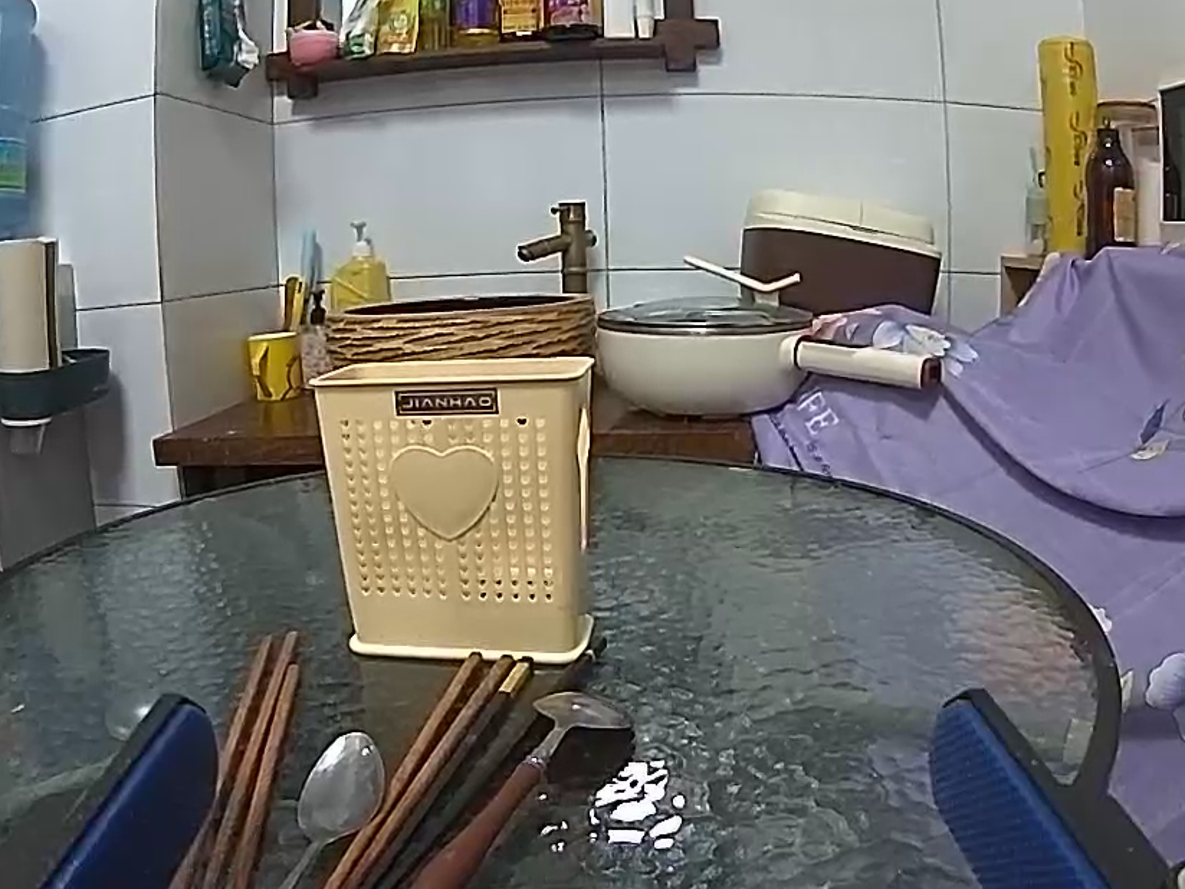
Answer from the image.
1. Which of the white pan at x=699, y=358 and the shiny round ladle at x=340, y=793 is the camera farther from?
the white pan
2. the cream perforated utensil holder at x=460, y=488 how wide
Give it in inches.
5.3 in
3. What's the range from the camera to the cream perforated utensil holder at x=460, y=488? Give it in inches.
17.7 in
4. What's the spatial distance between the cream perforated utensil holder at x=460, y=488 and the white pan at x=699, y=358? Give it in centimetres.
63.9 cm
